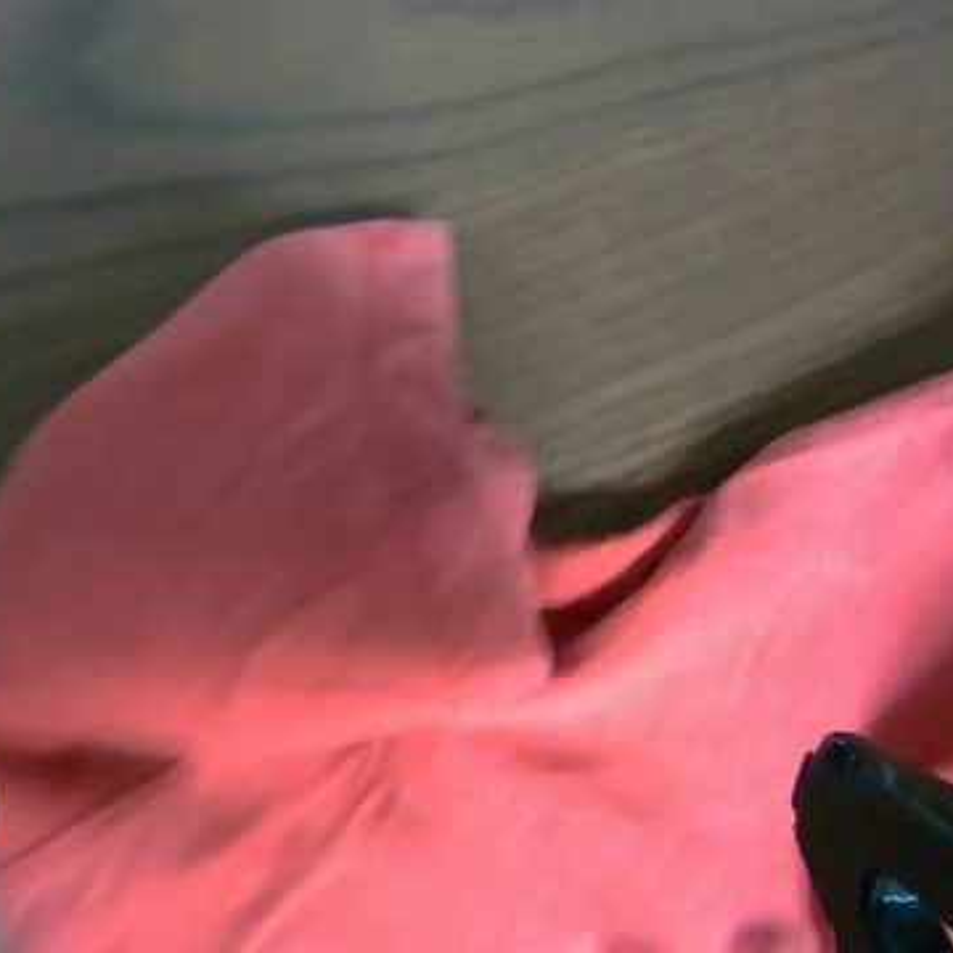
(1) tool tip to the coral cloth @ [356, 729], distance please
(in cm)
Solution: The coral cloth @ [356, 729] is 7.4 centimeters away.
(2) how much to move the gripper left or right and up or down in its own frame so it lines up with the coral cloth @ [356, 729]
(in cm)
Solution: It's 0.7 centimeters left and 4.6 centimeters down in the gripper's frame.
